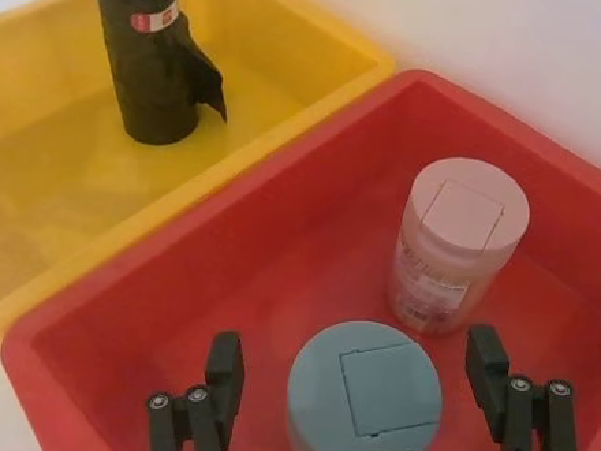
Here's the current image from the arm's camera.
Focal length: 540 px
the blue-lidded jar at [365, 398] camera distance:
16.5 centimetres
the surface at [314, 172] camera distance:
26.3 centimetres
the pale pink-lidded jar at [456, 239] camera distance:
20.6 centimetres
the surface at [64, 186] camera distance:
31.9 centimetres
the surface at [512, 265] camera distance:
29.2 centimetres
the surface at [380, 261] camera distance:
29.4 centimetres
